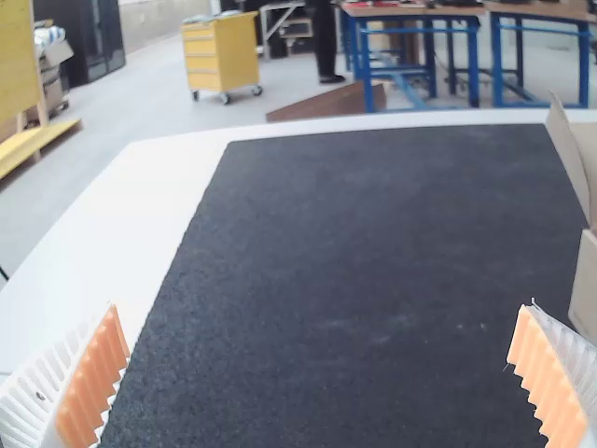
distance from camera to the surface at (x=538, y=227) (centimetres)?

56.1 centimeters

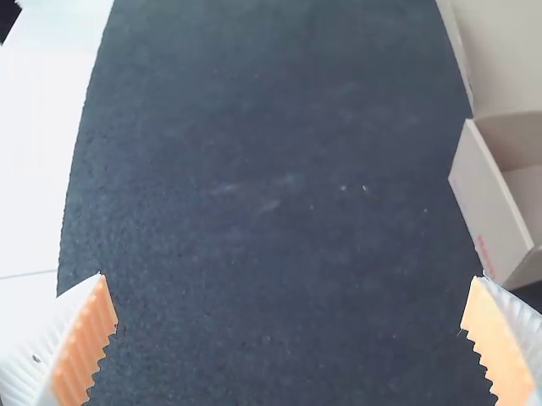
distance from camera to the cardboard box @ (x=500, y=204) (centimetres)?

32.9 centimeters

